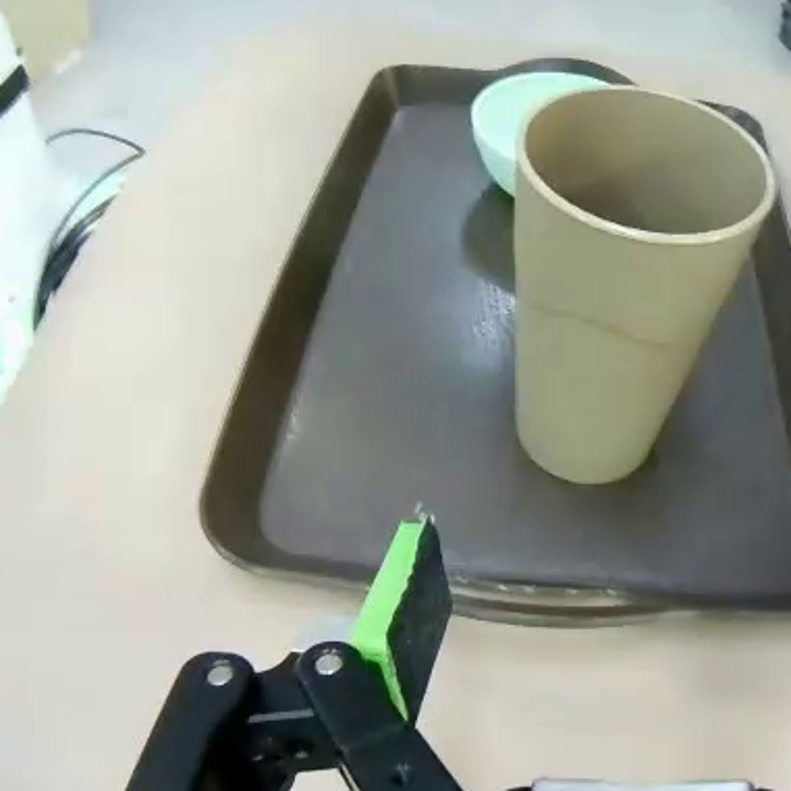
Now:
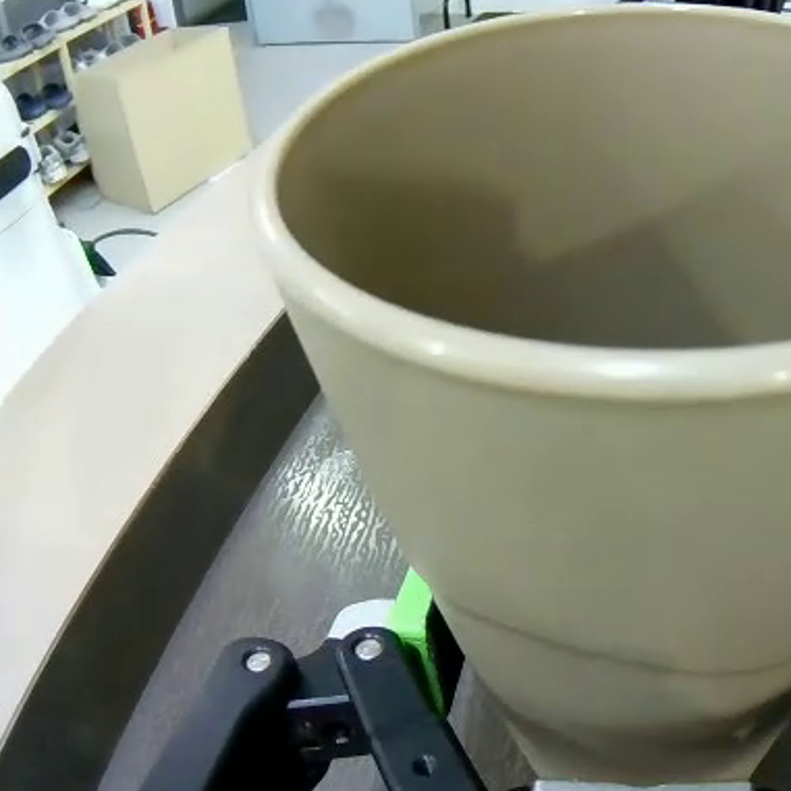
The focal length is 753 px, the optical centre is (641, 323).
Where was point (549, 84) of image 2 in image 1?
[581, 105]
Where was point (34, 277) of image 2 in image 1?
[27, 177]
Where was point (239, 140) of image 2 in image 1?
[83, 26]
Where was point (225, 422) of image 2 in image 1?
[298, 264]
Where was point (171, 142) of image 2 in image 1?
[18, 35]
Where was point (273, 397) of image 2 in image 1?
[319, 247]
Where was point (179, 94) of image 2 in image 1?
out of view
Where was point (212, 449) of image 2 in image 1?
[293, 281]
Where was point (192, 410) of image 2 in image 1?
[245, 262]
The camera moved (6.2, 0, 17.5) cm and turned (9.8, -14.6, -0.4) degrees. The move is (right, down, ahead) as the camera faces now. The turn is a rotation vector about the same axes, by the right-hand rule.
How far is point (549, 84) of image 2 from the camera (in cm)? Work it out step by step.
In image 1: (581, 105)
Lens distortion: too large to triangulate
Depth: about 10.3 cm
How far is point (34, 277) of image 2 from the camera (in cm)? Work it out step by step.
In image 1: (27, 177)
Lens distortion: too large to triangulate
Depth: about 40.4 cm
